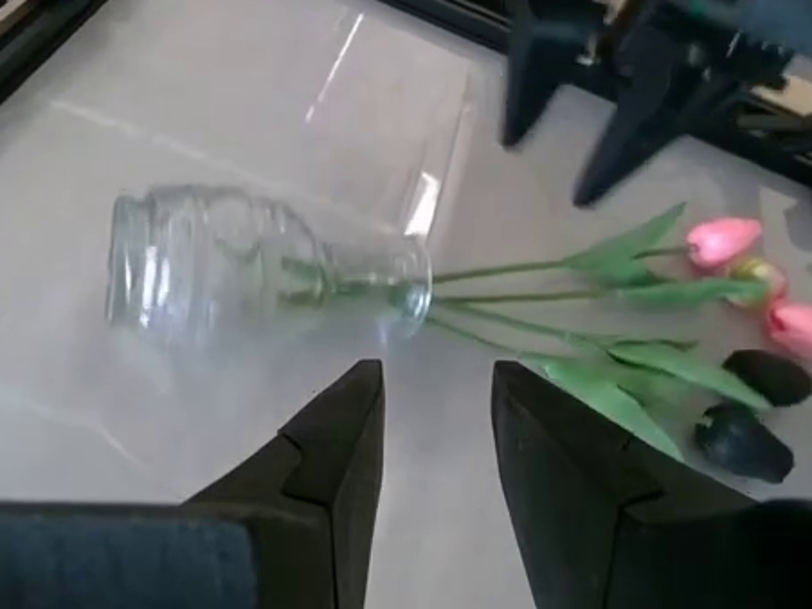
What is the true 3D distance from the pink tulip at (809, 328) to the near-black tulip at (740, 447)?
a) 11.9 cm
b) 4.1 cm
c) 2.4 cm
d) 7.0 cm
a
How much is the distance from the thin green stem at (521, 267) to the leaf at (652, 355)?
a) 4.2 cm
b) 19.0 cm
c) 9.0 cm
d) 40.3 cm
c
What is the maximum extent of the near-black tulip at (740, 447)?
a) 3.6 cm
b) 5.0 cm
b
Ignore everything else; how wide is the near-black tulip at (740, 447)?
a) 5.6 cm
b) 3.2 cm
b
